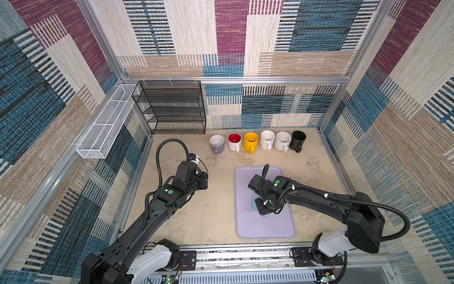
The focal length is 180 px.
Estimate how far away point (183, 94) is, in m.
1.054
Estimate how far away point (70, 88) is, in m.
0.651
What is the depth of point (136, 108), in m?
1.077
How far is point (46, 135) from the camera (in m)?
0.561
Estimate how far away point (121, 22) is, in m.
0.763
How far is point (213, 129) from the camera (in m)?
1.268
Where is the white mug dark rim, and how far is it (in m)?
(234, 139), 1.109 m
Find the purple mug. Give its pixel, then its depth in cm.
(217, 141), 109.7 cm
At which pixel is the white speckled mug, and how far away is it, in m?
(283, 139), 1.111 m
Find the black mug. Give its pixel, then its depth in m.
(298, 137), 1.070 m
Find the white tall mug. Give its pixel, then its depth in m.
(268, 136), 1.078 m
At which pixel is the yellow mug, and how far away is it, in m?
(251, 138), 1.092 m
